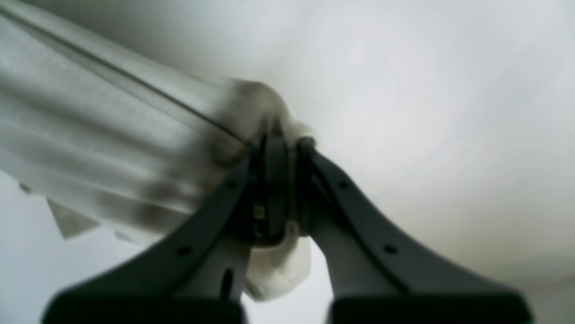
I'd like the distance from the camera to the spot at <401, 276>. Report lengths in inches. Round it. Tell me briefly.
From where the picture was taken, the spot at <401, 276> is about 2 inches away.
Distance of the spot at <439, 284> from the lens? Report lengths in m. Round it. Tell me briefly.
In camera coordinates, the spot at <439, 284> has a depth of 0.05 meters.
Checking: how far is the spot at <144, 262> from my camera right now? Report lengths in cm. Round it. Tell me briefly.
From the lens, the spot at <144, 262> is about 5 centimeters away.
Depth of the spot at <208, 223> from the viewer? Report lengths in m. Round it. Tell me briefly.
The depth of the spot at <208, 223> is 0.07 meters.
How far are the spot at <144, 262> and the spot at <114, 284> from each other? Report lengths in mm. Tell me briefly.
The spot at <114, 284> lies at a distance from the spot at <144, 262> of about 7 millimeters.
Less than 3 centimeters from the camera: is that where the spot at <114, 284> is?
No.
